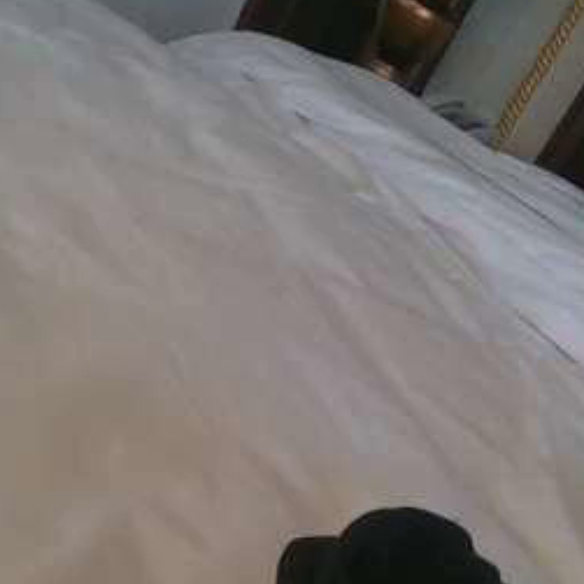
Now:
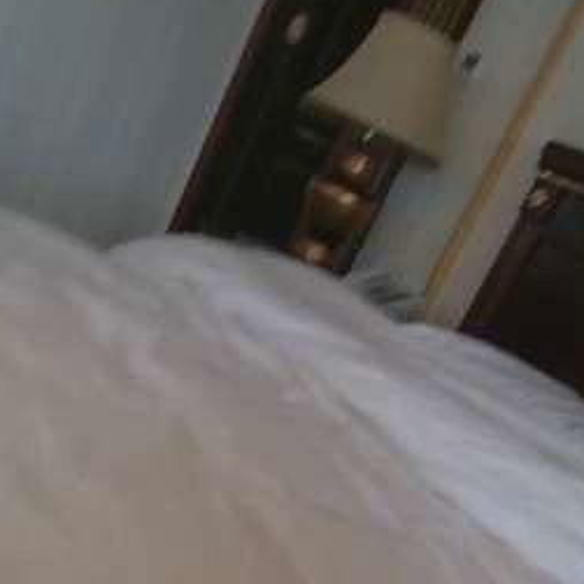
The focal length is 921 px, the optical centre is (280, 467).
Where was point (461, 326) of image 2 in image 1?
[539, 161]
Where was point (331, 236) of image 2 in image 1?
[403, 56]
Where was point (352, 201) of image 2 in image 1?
[428, 17]
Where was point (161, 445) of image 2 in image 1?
[226, 216]
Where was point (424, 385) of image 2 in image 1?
[507, 198]
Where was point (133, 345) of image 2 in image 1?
[194, 121]
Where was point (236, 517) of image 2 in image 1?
[307, 296]
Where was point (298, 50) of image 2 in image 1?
out of view
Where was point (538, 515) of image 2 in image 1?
out of view
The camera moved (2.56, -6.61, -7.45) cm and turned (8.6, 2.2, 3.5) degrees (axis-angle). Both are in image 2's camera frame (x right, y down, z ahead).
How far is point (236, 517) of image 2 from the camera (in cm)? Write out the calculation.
In image 1: (307, 296)
Lens distortion: small
With the camera's turn undone = (307, 296) rotated by (-8.6, -2.2, -3.5) degrees = (265, 436)
Disparity in y = 436 - 517 = -81 px
Pixels from centre = 436 - 467 = -31 px
Depth = (focal length * move down - pixels from centre * move ahead) / disparity = (921 * (-6.61) - (-31) * (-7.45)) / (-81) = (-6087.81 - 230.95) / (-81) = -6318.76 / (-81) = 78.0 cm
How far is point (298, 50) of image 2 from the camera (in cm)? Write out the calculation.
In image 1: out of view, so can't triangulate
Depth ≈ 351.7 cm
